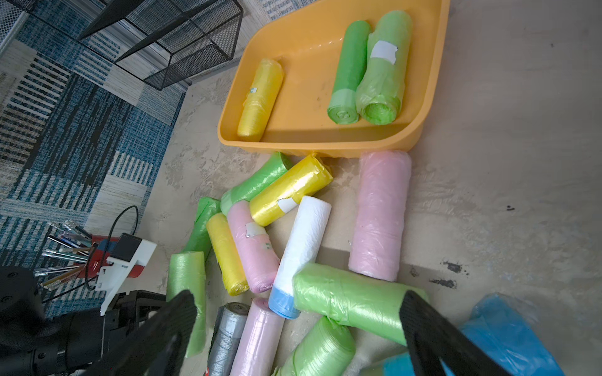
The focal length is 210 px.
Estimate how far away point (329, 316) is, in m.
0.231
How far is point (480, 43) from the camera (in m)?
0.267
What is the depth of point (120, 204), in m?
0.647
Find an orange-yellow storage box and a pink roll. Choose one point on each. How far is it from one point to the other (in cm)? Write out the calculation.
Orange-yellow storage box: pixel (306, 80), depth ≈ 40.9 cm
Pink roll: pixel (379, 214), depth ≈ 23.2 cm
Gap across the image ≈ 23.0 cm
Depth gap = 40.9 - 23.2 = 17.7 cm
Straight-line distance = sqrt(gap across the image^2 + depth gap^2) = sqrt(23.0^2 + 17.7^2) = 29.0 cm
